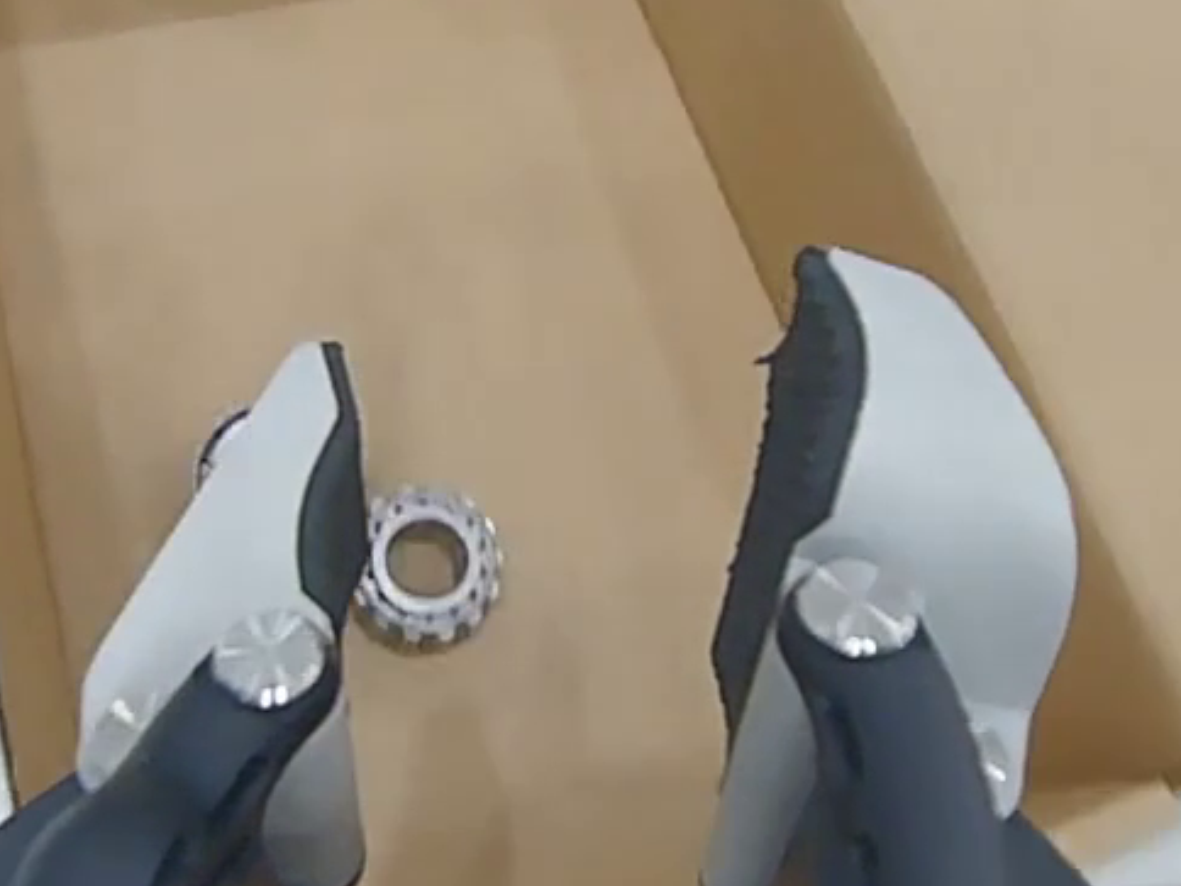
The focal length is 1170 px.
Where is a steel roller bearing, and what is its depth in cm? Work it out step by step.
Location: (396, 611)
Edges: (417, 647), (446, 491)
Size in the image = sqrt((446 - 417)^2 + (647 - 491)^2) = 159 px
Physical size: about 3.6 cm
Distance = focal length * physical size / size in the image = 1170 * 3.6 / 159 = 26.5 cm
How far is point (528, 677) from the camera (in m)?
0.270
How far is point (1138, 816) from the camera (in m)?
0.216
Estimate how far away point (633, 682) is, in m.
0.273
